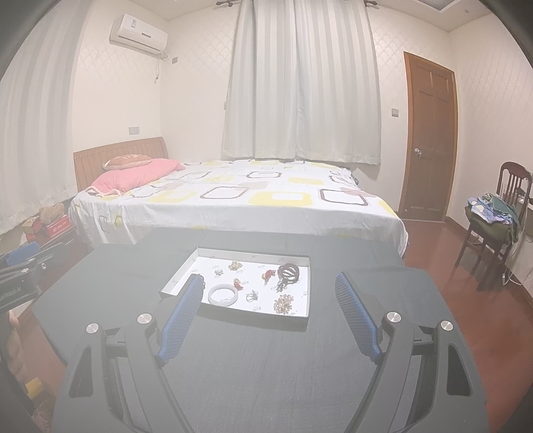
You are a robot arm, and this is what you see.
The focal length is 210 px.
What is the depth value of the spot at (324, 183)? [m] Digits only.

1.15

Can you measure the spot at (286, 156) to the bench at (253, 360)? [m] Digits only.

1.92

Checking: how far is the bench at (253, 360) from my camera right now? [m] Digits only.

0.29

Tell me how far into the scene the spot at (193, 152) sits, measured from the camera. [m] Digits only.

2.20

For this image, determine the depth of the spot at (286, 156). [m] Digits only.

1.97

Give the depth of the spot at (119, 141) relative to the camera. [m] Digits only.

1.54

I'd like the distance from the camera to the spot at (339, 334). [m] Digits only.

0.33

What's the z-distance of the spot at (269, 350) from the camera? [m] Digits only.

0.31

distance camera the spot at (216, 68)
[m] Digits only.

1.77

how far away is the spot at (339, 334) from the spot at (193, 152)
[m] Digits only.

2.38

